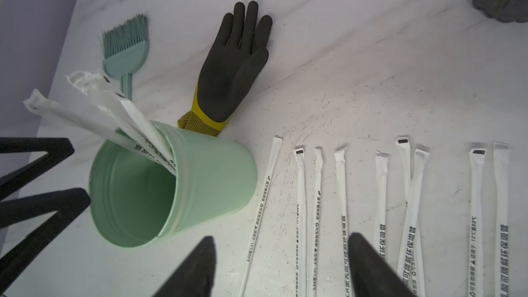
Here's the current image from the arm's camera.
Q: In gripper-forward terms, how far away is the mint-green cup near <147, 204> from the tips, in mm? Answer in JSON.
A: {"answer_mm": 115}
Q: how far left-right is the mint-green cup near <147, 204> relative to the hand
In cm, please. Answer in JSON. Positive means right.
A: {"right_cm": -15.4}
